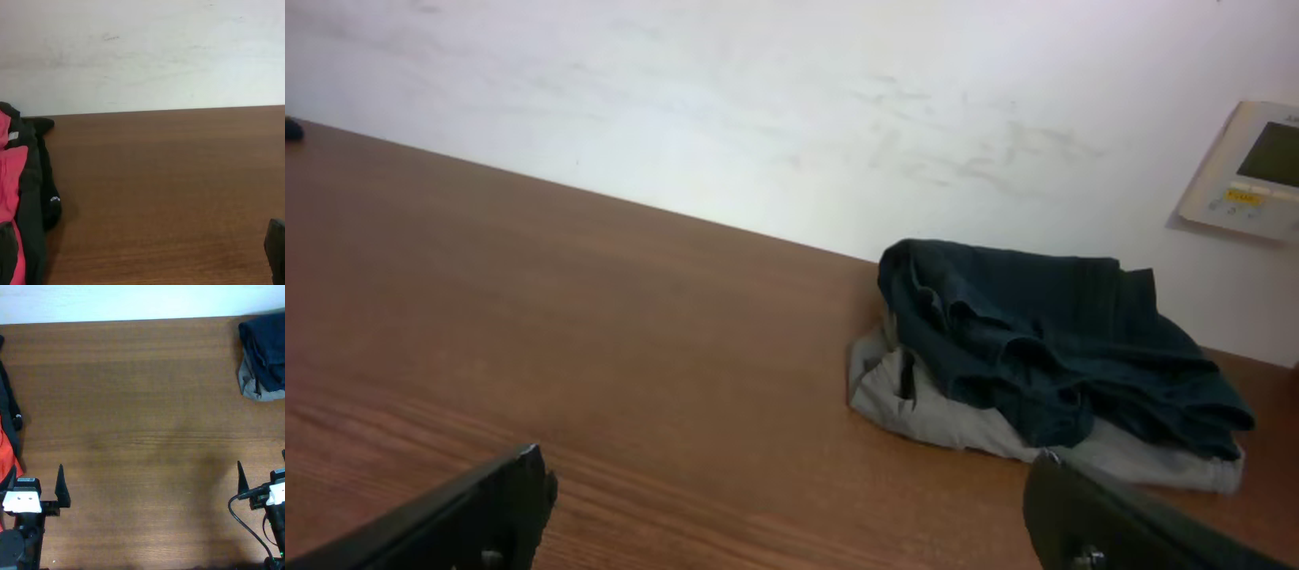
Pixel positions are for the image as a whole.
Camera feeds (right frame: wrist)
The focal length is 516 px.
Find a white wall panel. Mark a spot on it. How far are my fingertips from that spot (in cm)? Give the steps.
Where the fingertips would meet: at (785, 472), depth ~ 9.5 cm
White wall panel: at (1243, 189), depth ~ 51.6 cm
Ahead = object depth - fingertip depth = 51.6 - 9.5 = 42.1 cm
Right of the fingertips ~ 46.3 cm
Down from the fingertips ~ -13.0 cm
Straight-line distance = sqrt(ahead**2 + right**2 + down**2) = sqrt(42.1**2 + 46.3**2 + (-13.0)**2) = 63.9 cm
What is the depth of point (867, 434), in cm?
36.5
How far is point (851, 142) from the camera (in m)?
0.573
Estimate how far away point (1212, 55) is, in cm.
47.9
